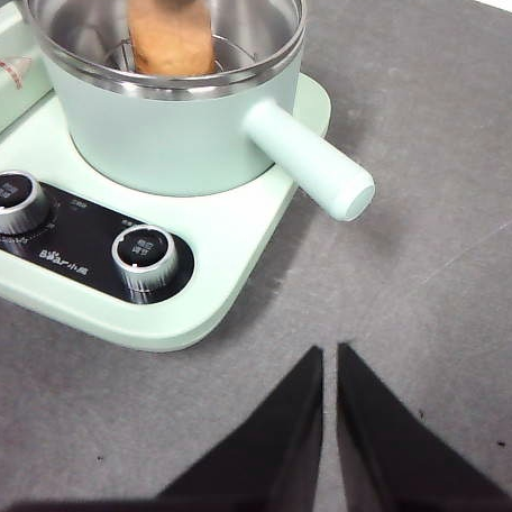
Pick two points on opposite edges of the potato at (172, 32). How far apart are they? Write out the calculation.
True size ~ 4.6 cm
Opposite edges: (130, 32), (210, 32)
Size in pixels = 210 - 130 = 80 px
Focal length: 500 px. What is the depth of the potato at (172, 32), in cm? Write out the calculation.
Distance = focal length * true size / size in pixels = 500 * 4.6 / 80 = 28.8 cm
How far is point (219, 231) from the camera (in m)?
0.318
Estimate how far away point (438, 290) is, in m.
0.384
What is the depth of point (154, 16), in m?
0.291
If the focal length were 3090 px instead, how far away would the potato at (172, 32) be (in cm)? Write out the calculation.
Distance = focal length * true size / size in pixels = 3090 * 4.6 / 80 = 177.7 cm
